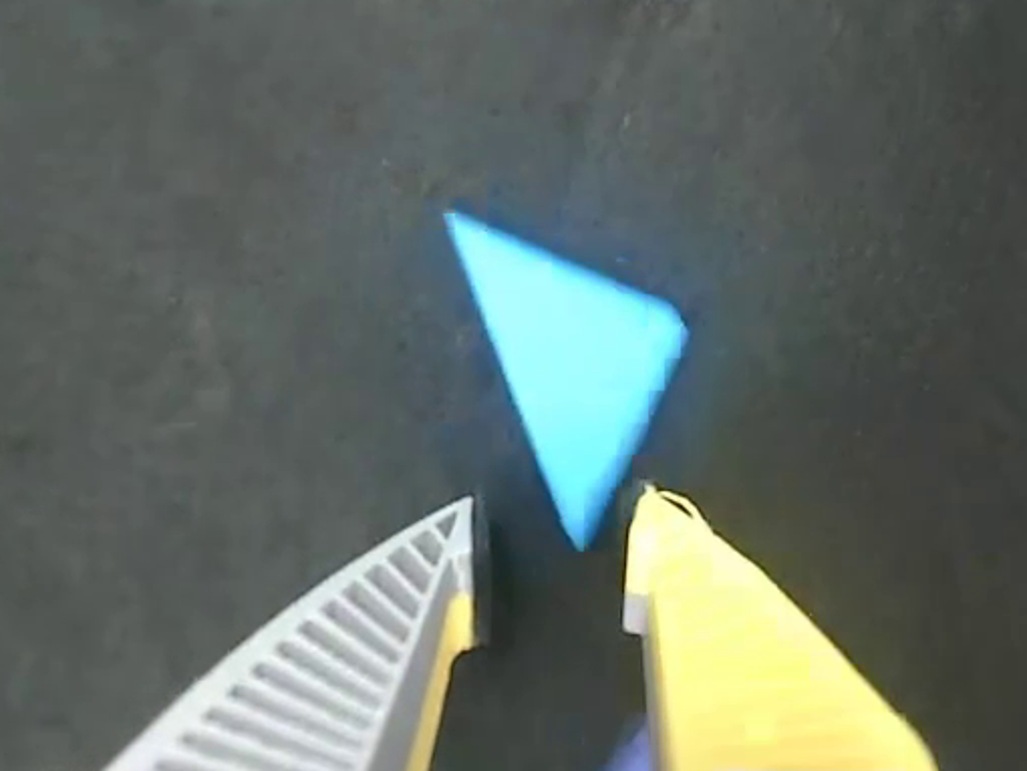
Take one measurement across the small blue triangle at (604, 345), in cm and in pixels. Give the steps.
Physical size ≈ 2.6 cm
Endpoints: (507, 383), (680, 317)
Size in the image = √((680 − 507)² + (383 − 317)²) = 185 px
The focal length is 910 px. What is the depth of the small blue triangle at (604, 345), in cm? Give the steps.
Depth = focal length × physical size / size in the image = 910 × 2.6 / 185 = 12.8 cm
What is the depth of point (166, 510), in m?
0.127
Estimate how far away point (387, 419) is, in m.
0.126
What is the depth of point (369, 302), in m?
0.125
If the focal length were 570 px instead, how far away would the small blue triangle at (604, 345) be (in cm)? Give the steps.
Depth = focal length × physical size / size in the image = 570 × 2.6 / 185 = 8.0 cm
